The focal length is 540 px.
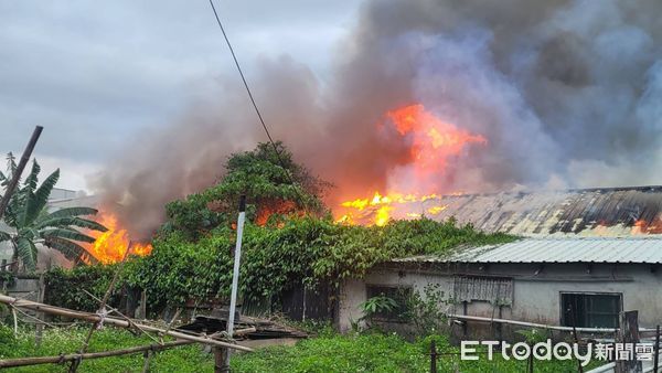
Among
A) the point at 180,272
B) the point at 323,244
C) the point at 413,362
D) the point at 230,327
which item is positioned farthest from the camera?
the point at 180,272

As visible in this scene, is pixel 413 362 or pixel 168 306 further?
pixel 168 306

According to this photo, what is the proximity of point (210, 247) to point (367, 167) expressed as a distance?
12796mm

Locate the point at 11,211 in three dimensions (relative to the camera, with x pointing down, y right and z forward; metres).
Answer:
(0.93, -11.95, 20.20)

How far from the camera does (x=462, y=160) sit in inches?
1033

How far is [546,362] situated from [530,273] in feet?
9.39

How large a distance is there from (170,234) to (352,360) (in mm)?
15828

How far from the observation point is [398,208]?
22.8 m

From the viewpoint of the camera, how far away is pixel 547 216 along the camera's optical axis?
58.8 feet

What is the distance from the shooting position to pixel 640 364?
28.1ft

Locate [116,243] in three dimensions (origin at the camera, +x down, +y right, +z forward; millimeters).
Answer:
(3185, -12029, 30281)

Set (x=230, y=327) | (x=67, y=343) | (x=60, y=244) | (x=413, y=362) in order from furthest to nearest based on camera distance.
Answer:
(x=60, y=244) → (x=67, y=343) → (x=413, y=362) → (x=230, y=327)

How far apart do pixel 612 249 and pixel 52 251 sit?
95.5ft

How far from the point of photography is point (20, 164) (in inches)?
160

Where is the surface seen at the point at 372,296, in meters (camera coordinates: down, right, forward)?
(2.99, 1.13, 14.72)

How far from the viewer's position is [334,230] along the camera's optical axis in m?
15.1

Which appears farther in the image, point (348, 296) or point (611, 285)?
point (348, 296)

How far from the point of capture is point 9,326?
12906 mm

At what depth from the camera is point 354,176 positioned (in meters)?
28.5

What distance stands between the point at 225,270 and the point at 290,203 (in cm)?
857

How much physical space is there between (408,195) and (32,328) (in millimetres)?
15433

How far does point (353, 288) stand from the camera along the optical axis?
1498 centimetres

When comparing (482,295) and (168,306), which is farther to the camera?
(168,306)
